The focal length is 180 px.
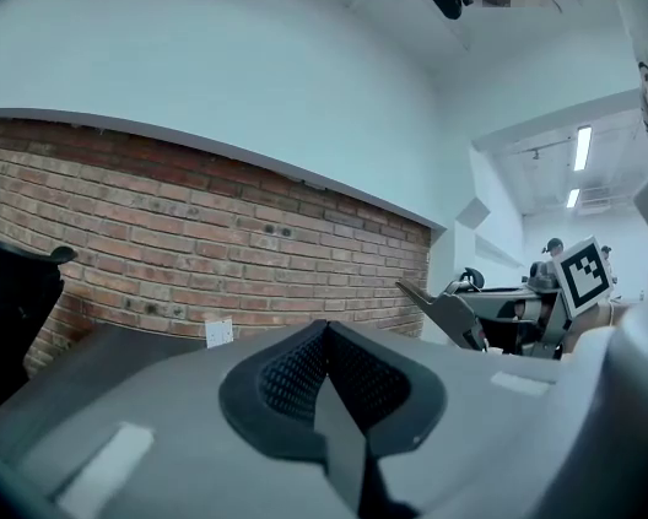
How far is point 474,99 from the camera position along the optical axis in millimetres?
900

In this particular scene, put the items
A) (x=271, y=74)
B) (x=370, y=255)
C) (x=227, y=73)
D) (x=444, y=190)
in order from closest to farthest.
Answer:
(x=227, y=73) < (x=271, y=74) < (x=370, y=255) < (x=444, y=190)

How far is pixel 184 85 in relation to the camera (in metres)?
0.369

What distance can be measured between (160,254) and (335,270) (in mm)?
696

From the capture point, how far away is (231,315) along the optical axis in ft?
2.105

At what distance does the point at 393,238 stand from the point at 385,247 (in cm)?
8.2

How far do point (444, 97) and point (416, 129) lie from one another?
822mm

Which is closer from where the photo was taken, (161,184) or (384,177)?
(161,184)

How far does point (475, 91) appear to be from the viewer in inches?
34.14

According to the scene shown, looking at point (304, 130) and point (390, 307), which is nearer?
point (304, 130)

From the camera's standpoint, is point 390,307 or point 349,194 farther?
point 390,307

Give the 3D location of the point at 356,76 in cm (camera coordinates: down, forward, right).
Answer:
(-98.6, 71.1, 17.6)

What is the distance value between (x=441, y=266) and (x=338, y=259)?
799 mm

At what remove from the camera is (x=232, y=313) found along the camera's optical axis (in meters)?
0.644

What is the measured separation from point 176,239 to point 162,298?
0.686ft

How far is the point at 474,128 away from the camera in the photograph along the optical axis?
0.942 meters

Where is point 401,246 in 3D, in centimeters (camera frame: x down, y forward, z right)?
(-7.5, 107.1, 47.3)

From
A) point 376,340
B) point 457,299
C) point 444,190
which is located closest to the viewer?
point 376,340

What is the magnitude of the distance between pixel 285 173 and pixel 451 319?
0.682m

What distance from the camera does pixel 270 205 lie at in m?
0.690

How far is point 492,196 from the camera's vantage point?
6.018 feet

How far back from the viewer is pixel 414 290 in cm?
26.6

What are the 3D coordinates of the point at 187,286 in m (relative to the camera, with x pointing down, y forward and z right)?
(0.105, 0.564, -0.472)
